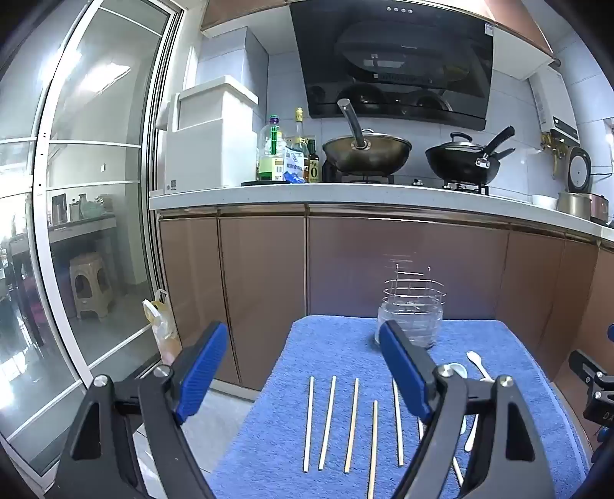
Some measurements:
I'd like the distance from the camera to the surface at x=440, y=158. Approximately 26.7 inches
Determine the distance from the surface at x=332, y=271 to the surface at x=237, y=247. Approximately 10.5 inches
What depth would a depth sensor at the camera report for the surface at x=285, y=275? Approximately 24.4 inches
